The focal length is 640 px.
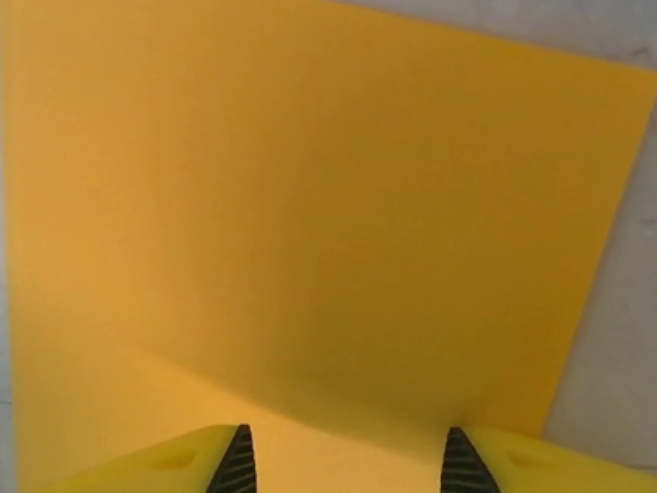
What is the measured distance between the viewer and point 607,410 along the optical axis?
0.270 feet

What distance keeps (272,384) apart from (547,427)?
4.2cm

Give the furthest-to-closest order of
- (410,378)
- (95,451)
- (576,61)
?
(95,451) > (410,378) > (576,61)

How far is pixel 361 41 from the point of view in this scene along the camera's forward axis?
0.08 m

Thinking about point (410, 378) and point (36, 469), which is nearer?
point (410, 378)

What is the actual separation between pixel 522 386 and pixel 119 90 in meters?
0.07

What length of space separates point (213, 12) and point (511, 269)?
2.06 inches

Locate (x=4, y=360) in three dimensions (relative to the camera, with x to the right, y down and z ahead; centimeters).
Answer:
(-6.4, 2.2, 12.8)

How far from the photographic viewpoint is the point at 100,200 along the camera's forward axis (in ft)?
0.34

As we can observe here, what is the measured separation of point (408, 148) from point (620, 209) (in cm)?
2.6

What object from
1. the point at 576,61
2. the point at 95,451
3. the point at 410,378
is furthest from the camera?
the point at 95,451

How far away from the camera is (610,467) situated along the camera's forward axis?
0.07m

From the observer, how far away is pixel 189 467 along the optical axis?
77mm

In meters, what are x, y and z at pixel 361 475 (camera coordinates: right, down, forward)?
(0.005, 0.036, 0.102)

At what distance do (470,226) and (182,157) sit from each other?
4.4cm

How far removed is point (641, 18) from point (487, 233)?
3.0cm

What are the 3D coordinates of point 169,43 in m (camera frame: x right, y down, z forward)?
(-0.023, -0.029, 0.090)

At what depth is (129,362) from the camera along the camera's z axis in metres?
0.11

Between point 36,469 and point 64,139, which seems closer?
point 64,139

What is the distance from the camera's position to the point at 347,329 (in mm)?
94

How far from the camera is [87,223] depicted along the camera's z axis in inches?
4.23

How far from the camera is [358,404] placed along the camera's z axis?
0.10m

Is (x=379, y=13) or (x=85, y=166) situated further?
(x=85, y=166)
